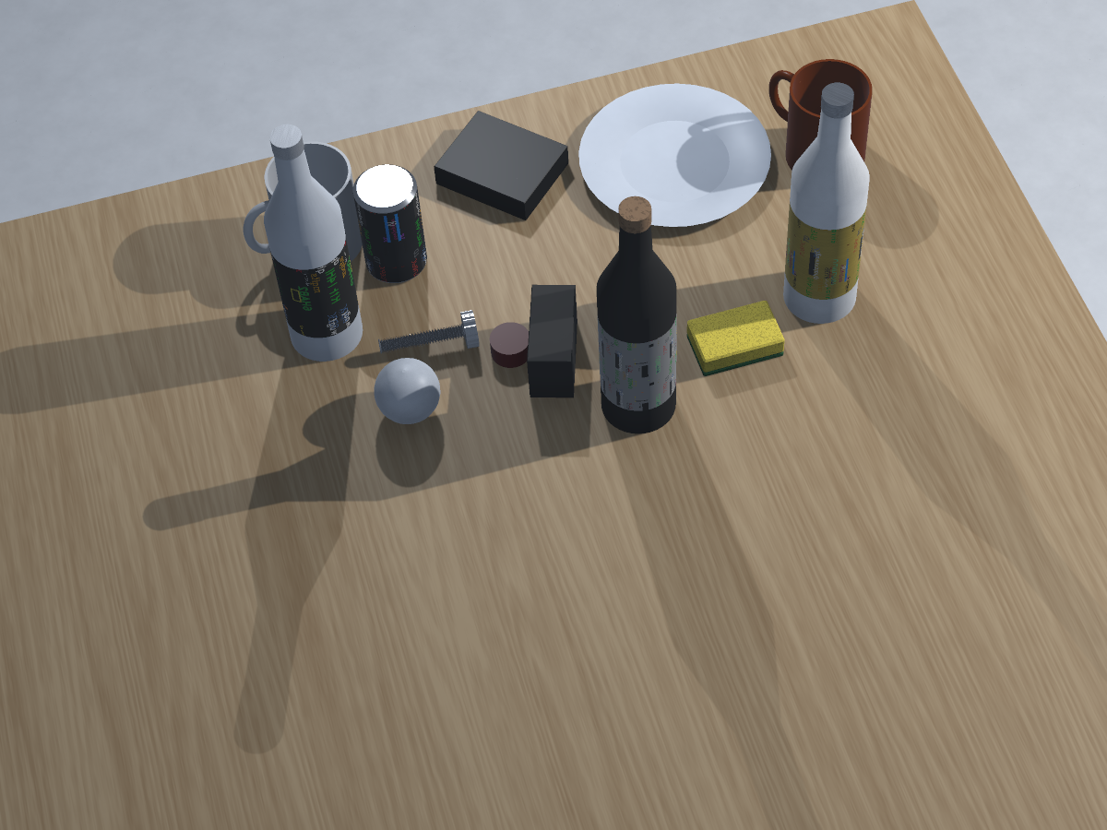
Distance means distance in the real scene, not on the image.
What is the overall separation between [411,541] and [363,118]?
4.486 ft

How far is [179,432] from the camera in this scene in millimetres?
2219

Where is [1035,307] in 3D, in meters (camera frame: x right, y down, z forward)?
(0.500, -0.111, 2.265)

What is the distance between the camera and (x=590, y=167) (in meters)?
2.38

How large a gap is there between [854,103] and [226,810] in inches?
39.94

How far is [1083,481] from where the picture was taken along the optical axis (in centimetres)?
213.8

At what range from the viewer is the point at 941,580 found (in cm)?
208.0

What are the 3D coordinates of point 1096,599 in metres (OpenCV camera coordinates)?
(0.512, 0.175, 2.061)

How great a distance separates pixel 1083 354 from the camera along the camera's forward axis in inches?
87.69

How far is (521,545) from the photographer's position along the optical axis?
2123 mm

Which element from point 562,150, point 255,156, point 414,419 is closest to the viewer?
point 414,419

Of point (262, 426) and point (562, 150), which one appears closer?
point (262, 426)

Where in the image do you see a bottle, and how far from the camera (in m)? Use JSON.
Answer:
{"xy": [310, 255], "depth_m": 2.126}

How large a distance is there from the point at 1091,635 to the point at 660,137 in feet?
2.45

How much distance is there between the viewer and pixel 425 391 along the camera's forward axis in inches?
85.40

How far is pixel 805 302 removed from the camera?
224.3 centimetres

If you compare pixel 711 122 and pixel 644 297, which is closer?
pixel 644 297

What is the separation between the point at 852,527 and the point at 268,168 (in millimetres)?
709
